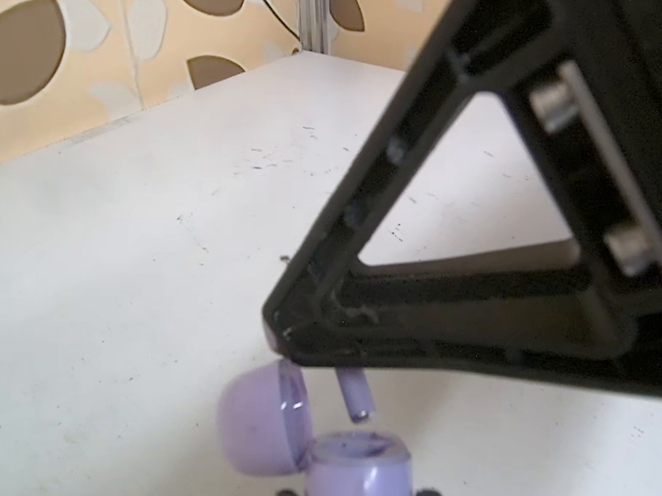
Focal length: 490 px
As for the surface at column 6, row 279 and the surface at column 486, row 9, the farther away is the surface at column 6, row 279.
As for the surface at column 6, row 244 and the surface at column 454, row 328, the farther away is the surface at column 6, row 244.
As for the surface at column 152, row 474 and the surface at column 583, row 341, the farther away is the surface at column 152, row 474.
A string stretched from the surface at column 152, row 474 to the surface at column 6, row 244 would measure 24.9 cm.
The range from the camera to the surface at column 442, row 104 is 6.4 cm.
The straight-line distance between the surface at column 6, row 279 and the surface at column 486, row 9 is 38.8 cm.
